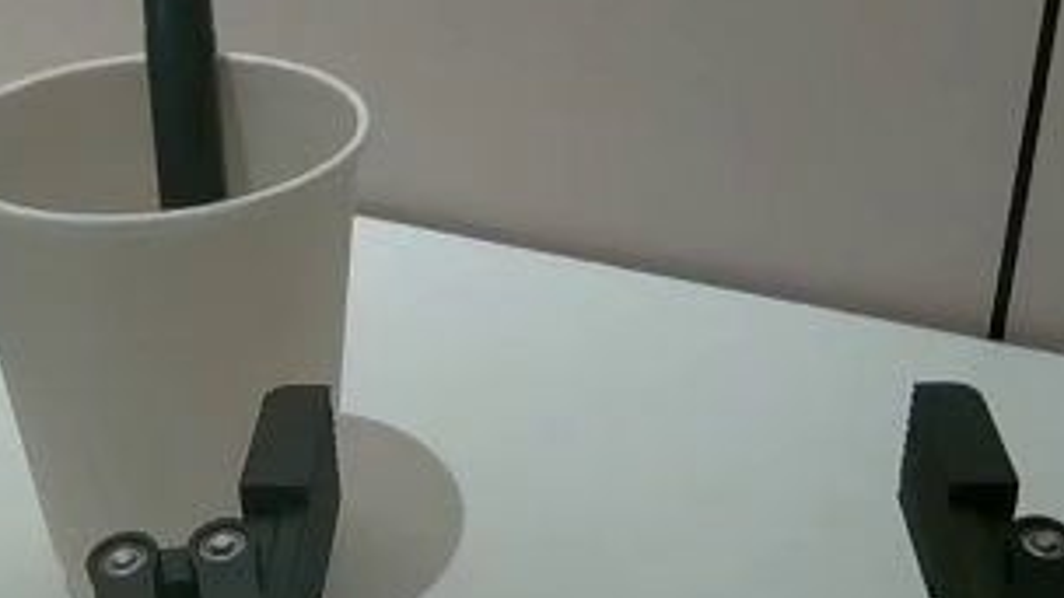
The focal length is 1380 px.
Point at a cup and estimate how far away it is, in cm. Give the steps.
Position in the image: (145, 319)
Edge pixels: (1, 363), (348, 253)
Size in the image = √((348 − 1)² + (363 − 253)²) = 364 px
Real size ≈ 7.2 cm
Depth = focal length × real size ÷ size in the image = 1380 × 7.2 ÷ 364 = 27.3 cm
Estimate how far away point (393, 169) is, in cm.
49.6
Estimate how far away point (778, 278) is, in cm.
45.6
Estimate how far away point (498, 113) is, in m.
0.470
